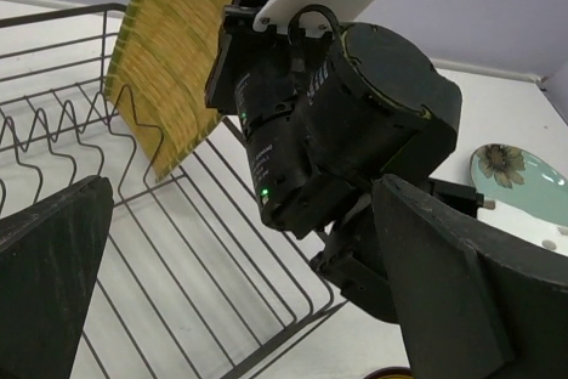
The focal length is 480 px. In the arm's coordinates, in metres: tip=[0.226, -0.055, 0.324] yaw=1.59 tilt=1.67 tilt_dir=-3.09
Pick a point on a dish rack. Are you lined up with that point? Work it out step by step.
Dish rack: pixel (204, 294)
Going straight down, the gripper lands: below the picture
Gap right in the picture ~ 0.041 m
Gap up in the picture ~ 0.115 m
Picture right, in the arm's axes = (cos(yaw), sin(yaw)) = (cos(1.59), sin(1.59)) = (-0.019, 1.000)
Picture up, in the arm's axes = (-sin(yaw), cos(yaw)) = (-1.000, -0.019)
Move = gap right * picture right + gap up * picture up = 0.041 * (-0.019, 1.000) + 0.115 * (-1.000, -0.019) = (-0.116, 0.039) m
Target = tip + move = (0.226, -0.055) + (-0.116, 0.039) = (0.110, -0.016) m
Distance to move = sqrt((-0.116)**2 + 0.039**2) = 0.122 m
Lined up (within 0.02 m)? 0.122 >= 0.02, so no
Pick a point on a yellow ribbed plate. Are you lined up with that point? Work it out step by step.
Yellow ribbed plate: pixel (164, 52)
Going straight down, the gripper lands: below the picture
Gap right in the picture ~ -0.041 m
Gap up in the picture ~ 0.285 m
Picture right, in the arm's axes = (cos(yaw), sin(yaw)) = (cos(1.59), sin(1.59)) = (-0.019, 1.000)
Picture up, in the arm's axes = (-sin(yaw), cos(yaw)) = (-1.000, -0.019)
Move = gap right * picture right + gap up * picture up = -0.041 * (-0.019, 1.000) + 0.285 * (-1.000, -0.019) = (-0.284, -0.046) m
Target = tip + move = (0.226, -0.055) + (-0.284, -0.046) = (-0.058, -0.101) m
Distance to move = sqrt((-0.284)**2 + (-0.046)**2) = 0.288 m
Lined up (within 0.02 m)? 0.288 >= 0.02, so no
